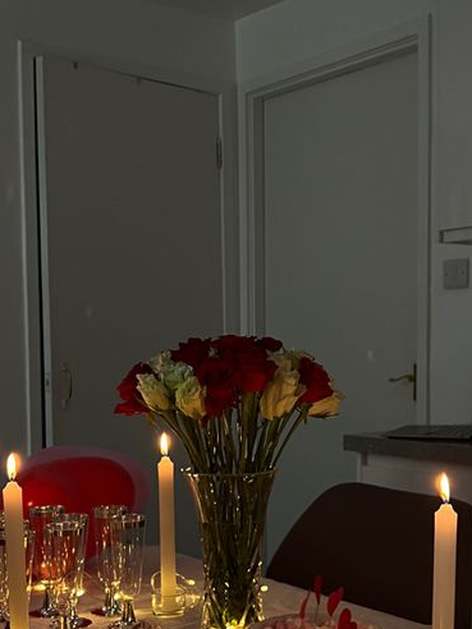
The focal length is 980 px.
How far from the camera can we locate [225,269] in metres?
4.01

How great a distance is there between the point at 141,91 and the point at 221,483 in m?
2.87

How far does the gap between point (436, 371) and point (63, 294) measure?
135 cm

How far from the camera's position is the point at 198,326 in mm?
3937

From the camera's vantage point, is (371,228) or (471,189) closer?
(471,189)

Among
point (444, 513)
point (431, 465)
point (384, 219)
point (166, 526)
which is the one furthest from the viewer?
point (384, 219)

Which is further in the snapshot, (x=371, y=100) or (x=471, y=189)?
(x=371, y=100)

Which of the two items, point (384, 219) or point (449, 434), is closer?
point (449, 434)

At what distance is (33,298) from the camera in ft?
11.4

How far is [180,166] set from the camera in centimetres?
389

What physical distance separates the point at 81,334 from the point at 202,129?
0.99m

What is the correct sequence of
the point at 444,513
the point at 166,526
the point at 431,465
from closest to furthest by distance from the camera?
the point at 444,513 → the point at 166,526 → the point at 431,465

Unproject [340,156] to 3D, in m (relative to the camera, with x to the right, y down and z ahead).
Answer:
(0.39, -0.59, 3.71)

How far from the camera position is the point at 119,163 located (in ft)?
12.2

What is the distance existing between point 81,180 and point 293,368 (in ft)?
8.60

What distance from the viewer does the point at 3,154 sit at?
3470 mm

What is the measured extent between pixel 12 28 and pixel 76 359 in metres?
1.17

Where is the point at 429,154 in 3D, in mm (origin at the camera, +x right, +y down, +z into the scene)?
(635, -524, 3238)

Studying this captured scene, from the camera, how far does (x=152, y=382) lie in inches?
45.0

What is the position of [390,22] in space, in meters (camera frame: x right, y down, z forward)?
(0.53, -0.98, 3.38)

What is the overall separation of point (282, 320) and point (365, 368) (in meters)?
0.50

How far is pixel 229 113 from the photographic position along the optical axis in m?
4.05

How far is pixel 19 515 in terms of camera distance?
3.75ft
